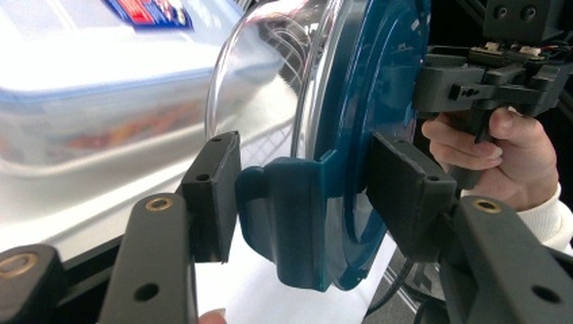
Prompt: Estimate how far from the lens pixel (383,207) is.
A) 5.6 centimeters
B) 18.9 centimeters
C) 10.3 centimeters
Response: C)

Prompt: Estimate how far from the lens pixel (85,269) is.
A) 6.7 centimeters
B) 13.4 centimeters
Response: A)

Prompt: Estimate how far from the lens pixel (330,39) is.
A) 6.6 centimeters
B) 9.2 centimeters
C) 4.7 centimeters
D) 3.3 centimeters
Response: B)

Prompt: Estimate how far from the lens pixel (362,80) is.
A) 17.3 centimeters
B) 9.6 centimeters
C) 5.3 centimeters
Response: B)

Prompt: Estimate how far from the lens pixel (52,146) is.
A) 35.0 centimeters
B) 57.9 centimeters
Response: A)

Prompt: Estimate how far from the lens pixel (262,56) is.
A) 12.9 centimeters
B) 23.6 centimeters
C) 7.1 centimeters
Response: A)

